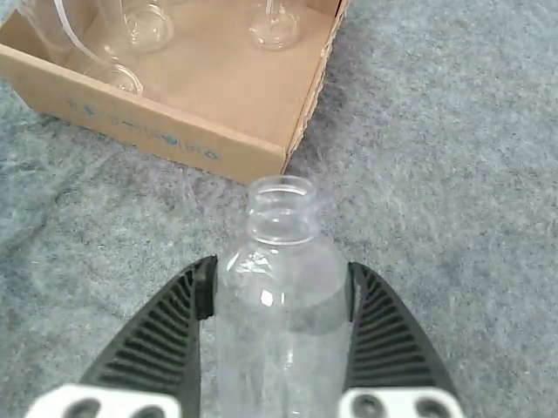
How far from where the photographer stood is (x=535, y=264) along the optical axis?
271mm

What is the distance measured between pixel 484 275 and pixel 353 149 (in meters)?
0.123

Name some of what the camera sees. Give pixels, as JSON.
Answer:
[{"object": "open-necked bottle", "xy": [281, 226]}]

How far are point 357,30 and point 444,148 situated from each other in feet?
0.419

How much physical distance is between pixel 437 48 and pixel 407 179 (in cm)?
13.8

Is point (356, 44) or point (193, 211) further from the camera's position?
point (356, 44)

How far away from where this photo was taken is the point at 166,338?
0.096 meters

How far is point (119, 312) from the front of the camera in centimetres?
21.6

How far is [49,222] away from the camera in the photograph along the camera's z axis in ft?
0.761

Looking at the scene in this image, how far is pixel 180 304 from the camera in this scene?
11.0 centimetres

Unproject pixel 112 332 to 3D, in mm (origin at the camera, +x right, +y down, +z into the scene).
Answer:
(-93, 66, 212)

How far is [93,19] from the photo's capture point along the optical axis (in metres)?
0.271

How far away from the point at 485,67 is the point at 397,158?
133 millimetres

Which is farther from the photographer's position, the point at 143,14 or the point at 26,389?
the point at 143,14

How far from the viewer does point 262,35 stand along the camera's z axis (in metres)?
0.317

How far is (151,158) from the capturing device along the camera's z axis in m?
0.256

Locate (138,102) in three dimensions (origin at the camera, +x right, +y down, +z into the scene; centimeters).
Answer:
(-7.5, -5.5, 20.0)

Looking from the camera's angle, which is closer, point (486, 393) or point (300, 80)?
point (486, 393)
